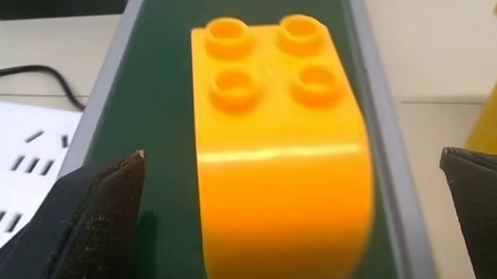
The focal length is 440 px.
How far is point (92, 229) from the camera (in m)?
0.071
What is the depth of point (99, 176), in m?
0.083
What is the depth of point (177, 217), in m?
0.109
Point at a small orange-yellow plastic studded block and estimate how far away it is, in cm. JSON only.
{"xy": [285, 174], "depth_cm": 8.0}
